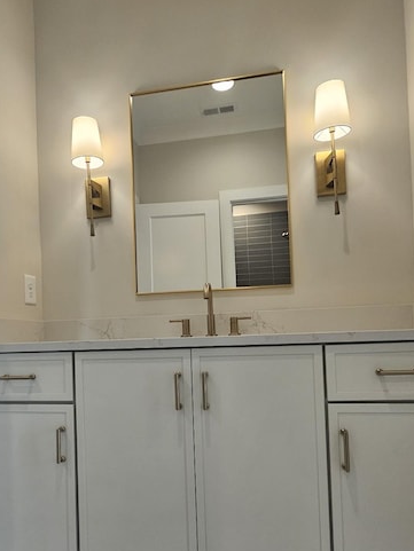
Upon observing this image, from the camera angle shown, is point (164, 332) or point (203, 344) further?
point (164, 332)

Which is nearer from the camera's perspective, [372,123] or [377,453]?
[377,453]

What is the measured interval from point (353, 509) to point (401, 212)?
3.84ft

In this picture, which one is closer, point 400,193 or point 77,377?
point 77,377

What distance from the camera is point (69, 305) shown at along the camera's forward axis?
6.69 feet

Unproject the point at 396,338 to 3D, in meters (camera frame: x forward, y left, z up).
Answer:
(1.25, -0.52, -0.18)

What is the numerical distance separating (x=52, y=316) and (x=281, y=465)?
1.28 metres

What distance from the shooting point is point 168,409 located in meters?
1.33

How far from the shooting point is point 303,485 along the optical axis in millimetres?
1236

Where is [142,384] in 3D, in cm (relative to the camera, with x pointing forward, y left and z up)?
(136, 20, -35)

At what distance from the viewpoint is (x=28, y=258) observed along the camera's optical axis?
6.50 ft

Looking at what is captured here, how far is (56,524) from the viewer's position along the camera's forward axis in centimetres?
133

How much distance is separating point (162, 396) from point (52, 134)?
4.71 feet

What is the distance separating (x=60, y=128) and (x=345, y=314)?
1537 millimetres

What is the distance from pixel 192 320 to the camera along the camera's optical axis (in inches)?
76.1

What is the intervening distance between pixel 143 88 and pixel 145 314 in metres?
1.01

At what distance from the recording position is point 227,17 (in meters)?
2.09

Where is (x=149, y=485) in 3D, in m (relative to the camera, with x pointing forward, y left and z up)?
(1.30, 0.18, -0.65)

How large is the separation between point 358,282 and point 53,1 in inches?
74.7

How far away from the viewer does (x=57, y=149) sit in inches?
84.6

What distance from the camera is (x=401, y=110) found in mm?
1912
